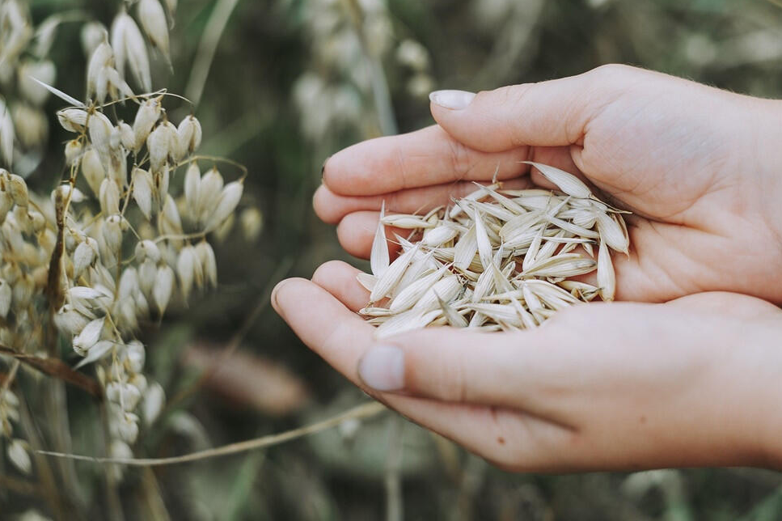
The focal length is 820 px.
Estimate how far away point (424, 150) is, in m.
0.303
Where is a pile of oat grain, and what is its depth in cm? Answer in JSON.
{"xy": [495, 259], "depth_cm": 29.3}
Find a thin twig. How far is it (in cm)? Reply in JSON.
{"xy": [240, 446], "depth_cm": 25.2}
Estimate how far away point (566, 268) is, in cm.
29.0
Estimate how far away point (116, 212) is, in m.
0.232
